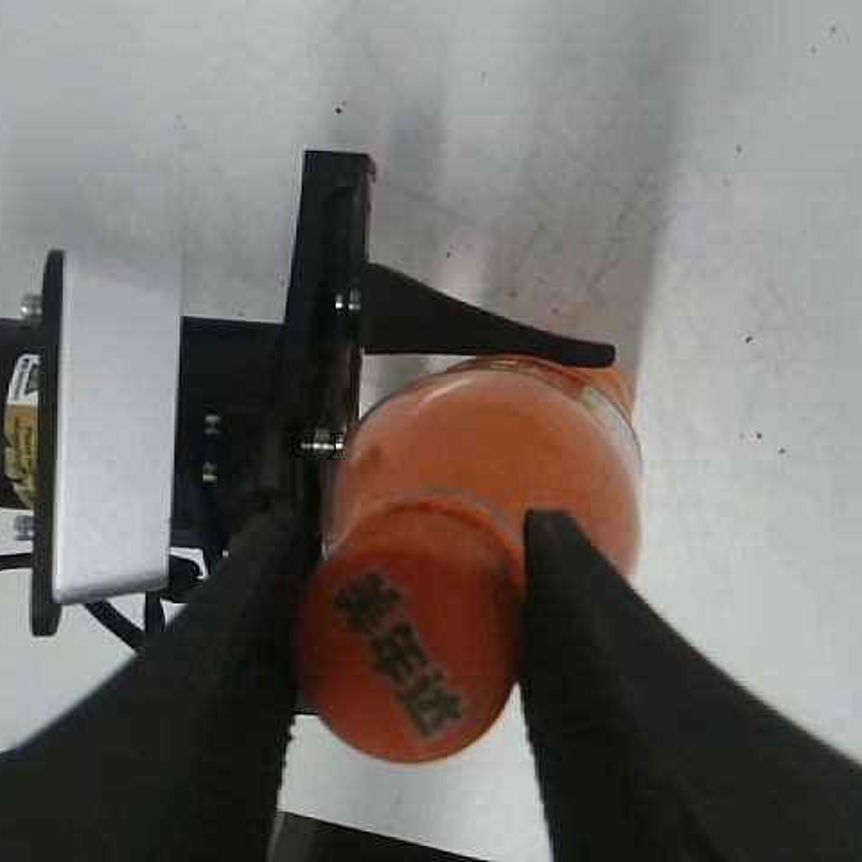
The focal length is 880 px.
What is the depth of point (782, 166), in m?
0.31
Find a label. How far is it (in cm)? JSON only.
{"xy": [20, 412], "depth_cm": 21.9}
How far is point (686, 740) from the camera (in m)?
0.07
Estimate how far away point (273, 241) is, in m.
0.35
